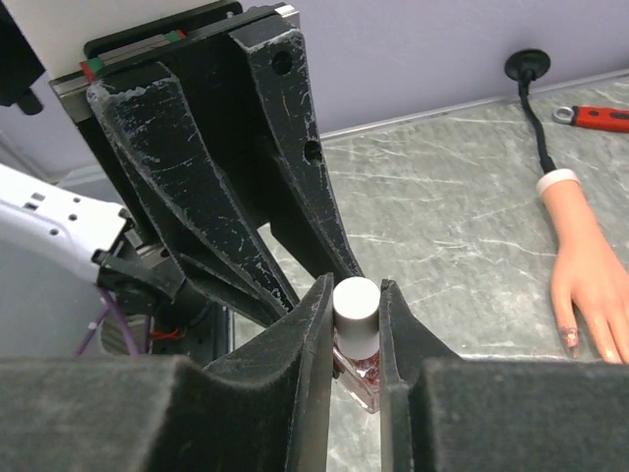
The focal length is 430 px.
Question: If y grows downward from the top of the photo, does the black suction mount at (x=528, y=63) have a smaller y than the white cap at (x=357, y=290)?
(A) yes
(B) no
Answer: A

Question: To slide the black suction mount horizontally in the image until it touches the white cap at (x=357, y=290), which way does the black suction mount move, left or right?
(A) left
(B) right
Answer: A

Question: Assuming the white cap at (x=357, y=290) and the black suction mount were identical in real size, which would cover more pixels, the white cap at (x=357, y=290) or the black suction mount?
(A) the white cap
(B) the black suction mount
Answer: A

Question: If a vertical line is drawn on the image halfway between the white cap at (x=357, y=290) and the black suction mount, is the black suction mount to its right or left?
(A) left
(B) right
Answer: B

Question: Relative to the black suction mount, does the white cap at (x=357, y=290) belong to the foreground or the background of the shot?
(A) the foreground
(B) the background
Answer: A

